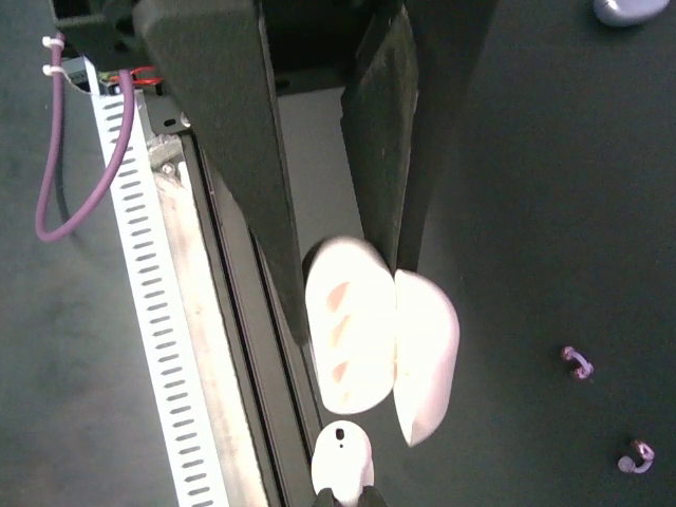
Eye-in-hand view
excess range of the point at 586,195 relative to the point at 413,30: 31.4 cm
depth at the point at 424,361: 12.7 cm
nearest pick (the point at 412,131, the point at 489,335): the point at 412,131
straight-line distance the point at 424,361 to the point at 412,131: 6.3 cm
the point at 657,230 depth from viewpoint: 39.7 cm
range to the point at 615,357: 38.4 cm
